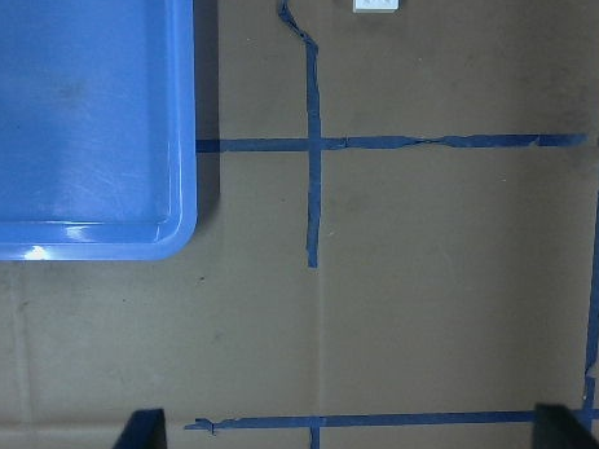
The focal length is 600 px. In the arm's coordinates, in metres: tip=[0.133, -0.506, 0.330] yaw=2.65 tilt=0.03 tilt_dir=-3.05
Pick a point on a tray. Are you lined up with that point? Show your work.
Tray: at (42, 111)
Where the gripper would land: (307, 234)
Error right in the picture: about -0.206 m
Error up in the picture: about 0.104 m
Picture right, in the arm's axes = (cos(yaw), sin(yaw)) = (cos(2.65), sin(2.65)) = (-0.882, 0.472)
Picture up, in the arm's axes = (-sin(yaw), cos(yaw)) = (-0.472, -0.882)
Move = error right * picture right + error up * picture up = -0.206 * (-0.882, 0.472) + 0.104 * (-0.472, -0.882) = (0.133, -0.189) m
Goal = tip + move = (0.133, -0.506) + (0.133, -0.189) = (0.266, -0.695) m
Length of the move = sqrt(0.133^2 + (-0.189)^2) = 0.231 m
Lined up (within 0.02 m)? 0.231 >= 0.02, so no
